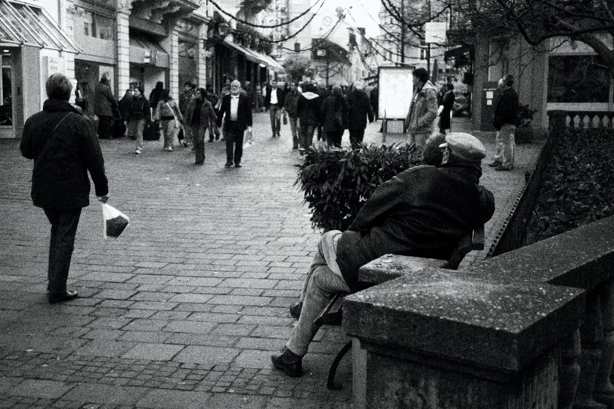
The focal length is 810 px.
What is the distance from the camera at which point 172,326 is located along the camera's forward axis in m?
5.91

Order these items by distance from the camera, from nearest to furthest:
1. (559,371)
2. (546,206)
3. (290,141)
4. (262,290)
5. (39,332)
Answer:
1. (559,371)
2. (39,332)
3. (262,290)
4. (546,206)
5. (290,141)

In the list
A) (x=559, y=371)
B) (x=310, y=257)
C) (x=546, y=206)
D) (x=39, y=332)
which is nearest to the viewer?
(x=559, y=371)

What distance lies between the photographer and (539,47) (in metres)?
22.9

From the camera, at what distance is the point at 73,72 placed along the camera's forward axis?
88.9 feet

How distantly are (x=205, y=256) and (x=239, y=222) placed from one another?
219 cm

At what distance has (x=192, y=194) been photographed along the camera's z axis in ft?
43.0

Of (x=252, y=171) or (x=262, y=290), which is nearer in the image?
(x=262, y=290)

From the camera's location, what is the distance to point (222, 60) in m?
48.8

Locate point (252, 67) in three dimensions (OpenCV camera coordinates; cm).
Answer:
(-395, -986, 5844)

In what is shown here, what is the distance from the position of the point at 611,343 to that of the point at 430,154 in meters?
2.20

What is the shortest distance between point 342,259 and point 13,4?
21819 mm

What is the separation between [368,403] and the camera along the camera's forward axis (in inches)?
93.1

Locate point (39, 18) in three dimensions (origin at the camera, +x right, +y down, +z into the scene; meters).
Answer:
(-8.25, -5.72, 25.03)

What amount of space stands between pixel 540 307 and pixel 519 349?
26 cm

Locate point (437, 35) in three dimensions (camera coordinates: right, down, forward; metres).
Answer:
(3.20, -4.14, 19.91)

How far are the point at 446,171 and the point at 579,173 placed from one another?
901cm

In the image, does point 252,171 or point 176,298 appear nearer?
point 176,298

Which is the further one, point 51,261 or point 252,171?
point 252,171

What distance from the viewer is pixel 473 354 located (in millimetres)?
2059

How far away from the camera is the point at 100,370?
4969 mm

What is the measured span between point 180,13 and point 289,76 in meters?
29.5

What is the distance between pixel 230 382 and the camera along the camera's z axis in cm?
479
